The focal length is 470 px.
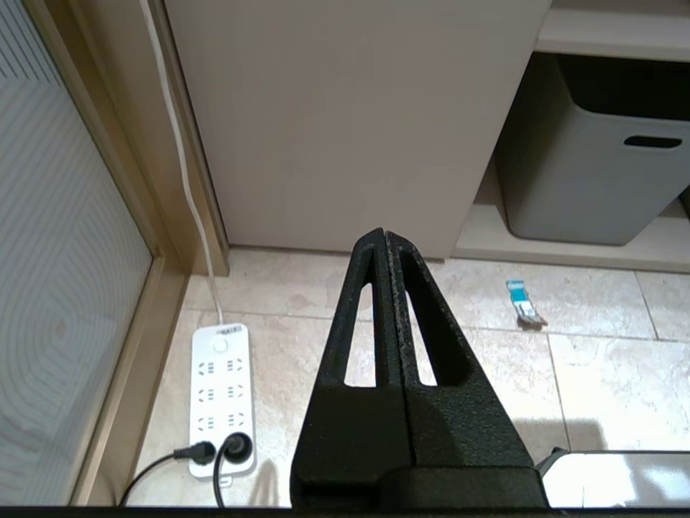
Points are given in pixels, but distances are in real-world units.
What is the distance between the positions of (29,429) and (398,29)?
56.4cm

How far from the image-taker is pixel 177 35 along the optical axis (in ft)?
1.74

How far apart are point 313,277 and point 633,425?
0.58 m

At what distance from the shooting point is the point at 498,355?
79.2cm

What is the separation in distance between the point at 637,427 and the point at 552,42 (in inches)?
23.33

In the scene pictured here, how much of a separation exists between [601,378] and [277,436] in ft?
1.77

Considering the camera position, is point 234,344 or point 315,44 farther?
point 234,344

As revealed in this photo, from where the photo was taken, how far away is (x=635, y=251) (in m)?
0.88

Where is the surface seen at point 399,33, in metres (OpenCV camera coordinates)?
(0.059, -0.249, 0.521)

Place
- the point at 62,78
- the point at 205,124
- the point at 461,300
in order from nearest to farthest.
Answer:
1. the point at 62,78
2. the point at 205,124
3. the point at 461,300

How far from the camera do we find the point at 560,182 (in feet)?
2.44

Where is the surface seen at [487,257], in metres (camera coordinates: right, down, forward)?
(0.268, -0.003, 0.890)

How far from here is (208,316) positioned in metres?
0.81

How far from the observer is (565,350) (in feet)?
2.63

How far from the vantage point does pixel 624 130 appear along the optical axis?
648 millimetres

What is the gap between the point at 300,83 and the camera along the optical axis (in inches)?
22.75

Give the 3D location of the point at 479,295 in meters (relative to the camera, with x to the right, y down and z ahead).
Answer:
(0.244, 0.066, 0.856)

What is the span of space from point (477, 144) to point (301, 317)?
40.2 centimetres

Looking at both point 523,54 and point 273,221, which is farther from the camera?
point 273,221

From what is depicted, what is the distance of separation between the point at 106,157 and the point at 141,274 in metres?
0.20

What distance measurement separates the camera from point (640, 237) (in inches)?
35.40

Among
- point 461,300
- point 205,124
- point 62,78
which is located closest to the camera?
point 62,78
